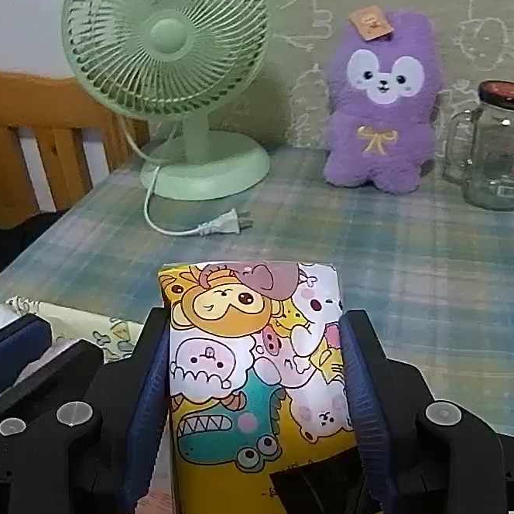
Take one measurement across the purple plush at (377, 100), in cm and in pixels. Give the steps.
Real span ~ 12.7 cm
Edge pixels: (330, 98), (434, 104)
Span in pixels = sqrt((434 - 330)**2 + (104 - 98)**2) = 104 px
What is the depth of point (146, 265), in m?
0.474
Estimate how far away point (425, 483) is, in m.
0.065
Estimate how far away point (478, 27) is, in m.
0.535
